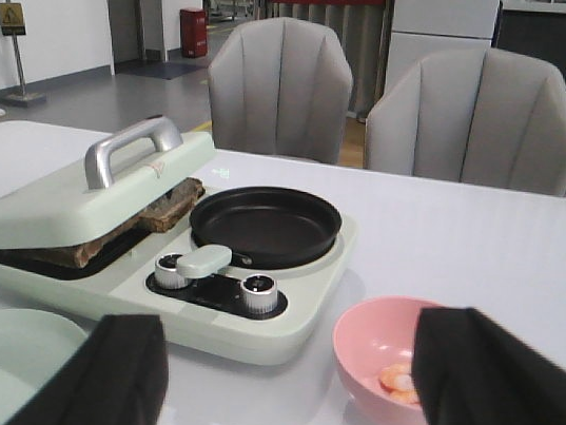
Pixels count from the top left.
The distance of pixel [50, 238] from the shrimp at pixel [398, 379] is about 32 centimetres.
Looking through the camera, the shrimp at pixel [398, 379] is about 42 centimetres away.
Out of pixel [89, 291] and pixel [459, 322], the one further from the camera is pixel [89, 291].
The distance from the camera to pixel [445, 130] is 130 centimetres.
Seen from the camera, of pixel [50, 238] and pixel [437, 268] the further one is pixel [437, 268].
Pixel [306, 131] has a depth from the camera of 182 centimetres.
